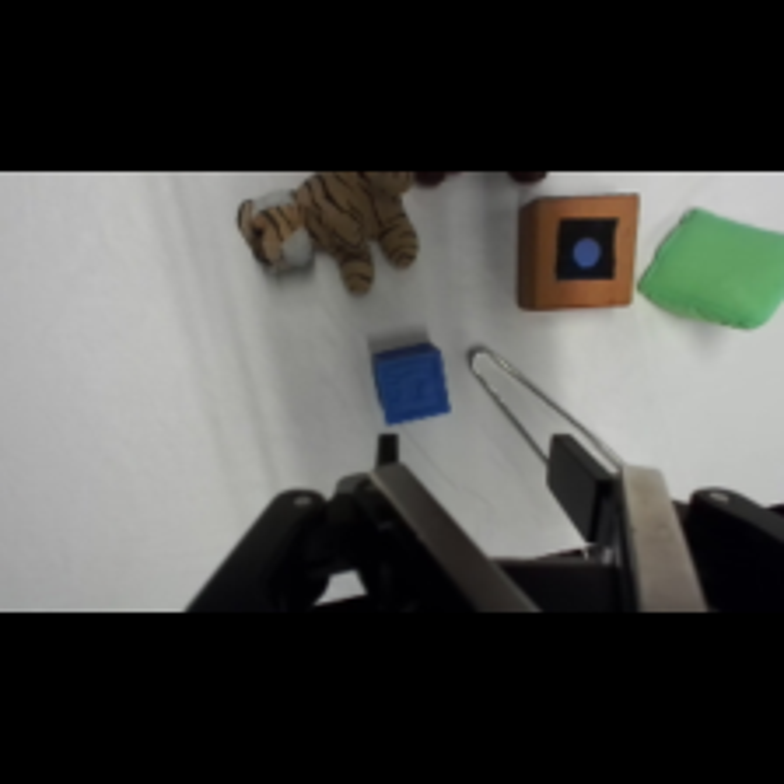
Q: If pixels are streamed from the bottom row upward, does the brown striped plush toy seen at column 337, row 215 arrive before the blue cube seen at column 411, row 383?
A: no
Q: Using screen coordinates where y increases downward, is the dy needed to move a cursor from the brown striped plush toy to the blue cube seen at column 411, row 383 negative or positive?
A: positive
